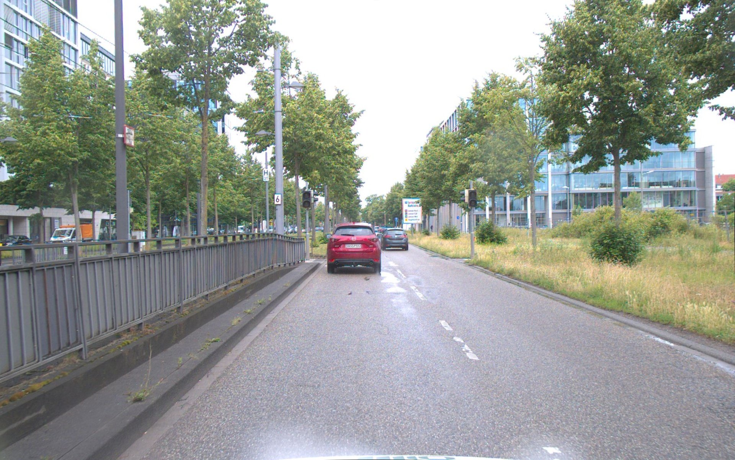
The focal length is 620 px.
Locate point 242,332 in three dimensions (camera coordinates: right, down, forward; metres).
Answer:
(-1.80, 1.39, 8.47)

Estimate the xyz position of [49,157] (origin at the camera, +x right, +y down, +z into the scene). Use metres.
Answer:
(-15.11, -3.04, 28.77)

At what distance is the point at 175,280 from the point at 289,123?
2217cm

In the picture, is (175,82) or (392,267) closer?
(175,82)

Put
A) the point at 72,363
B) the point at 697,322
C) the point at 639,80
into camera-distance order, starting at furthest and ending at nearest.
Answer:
the point at 639,80 → the point at 697,322 → the point at 72,363

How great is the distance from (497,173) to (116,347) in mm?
34586

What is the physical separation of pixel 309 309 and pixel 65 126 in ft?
72.0

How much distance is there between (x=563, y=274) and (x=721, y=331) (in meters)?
6.79

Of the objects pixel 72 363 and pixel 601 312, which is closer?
pixel 72 363

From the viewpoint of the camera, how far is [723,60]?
12007 mm

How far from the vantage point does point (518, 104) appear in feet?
109

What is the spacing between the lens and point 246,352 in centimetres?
760

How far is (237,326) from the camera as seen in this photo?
8781 mm

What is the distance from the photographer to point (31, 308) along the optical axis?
4.42 metres

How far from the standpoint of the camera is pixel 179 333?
24.2ft

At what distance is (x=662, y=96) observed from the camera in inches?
791

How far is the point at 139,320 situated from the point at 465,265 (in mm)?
19049

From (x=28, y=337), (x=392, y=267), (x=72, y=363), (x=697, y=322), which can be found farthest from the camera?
(x=392, y=267)

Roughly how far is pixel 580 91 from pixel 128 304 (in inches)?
678

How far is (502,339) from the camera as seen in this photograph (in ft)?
28.5

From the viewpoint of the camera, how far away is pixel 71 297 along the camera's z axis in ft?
16.6

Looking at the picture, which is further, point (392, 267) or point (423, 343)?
point (392, 267)

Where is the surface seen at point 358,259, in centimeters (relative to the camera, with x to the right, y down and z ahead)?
(-47, 102, 1977)
